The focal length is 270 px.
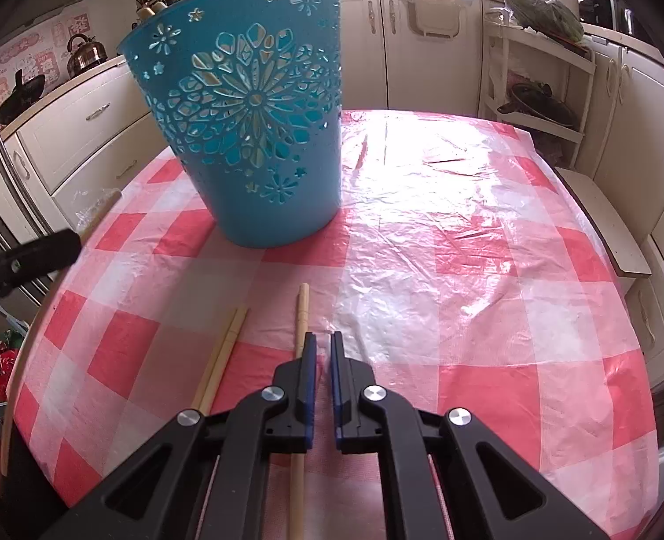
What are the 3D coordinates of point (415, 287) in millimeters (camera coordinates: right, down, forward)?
(46, 10, 145)

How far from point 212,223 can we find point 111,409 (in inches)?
6.35

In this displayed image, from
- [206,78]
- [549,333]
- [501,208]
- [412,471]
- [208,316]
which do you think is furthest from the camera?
[501,208]

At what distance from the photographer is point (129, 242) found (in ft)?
0.68

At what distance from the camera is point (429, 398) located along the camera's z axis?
0.344 feet

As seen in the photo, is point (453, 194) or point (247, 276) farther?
point (453, 194)

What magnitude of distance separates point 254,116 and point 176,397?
0.15 metres

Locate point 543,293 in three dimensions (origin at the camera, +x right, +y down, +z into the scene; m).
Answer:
(0.128, 0.013, 0.126)

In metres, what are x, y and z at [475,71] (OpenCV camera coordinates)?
(0.533, -0.732, 0.688)

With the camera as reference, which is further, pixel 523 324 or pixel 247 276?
pixel 247 276

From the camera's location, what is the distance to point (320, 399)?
11.2 cm

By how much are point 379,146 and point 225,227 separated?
17.5 centimetres

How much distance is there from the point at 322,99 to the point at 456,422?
0.15 m

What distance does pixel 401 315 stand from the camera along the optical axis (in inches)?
5.33

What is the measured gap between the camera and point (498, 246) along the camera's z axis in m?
0.15

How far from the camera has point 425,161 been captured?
229 millimetres

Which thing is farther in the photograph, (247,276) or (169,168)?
(169,168)

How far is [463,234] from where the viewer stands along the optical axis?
0.17 m

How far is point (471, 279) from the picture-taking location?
0.467 ft

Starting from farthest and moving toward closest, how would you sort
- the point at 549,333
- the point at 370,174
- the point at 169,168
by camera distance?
the point at 169,168
the point at 370,174
the point at 549,333

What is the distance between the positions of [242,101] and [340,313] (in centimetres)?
11.5

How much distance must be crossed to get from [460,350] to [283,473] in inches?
3.89

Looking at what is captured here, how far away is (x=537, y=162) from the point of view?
22.6 cm
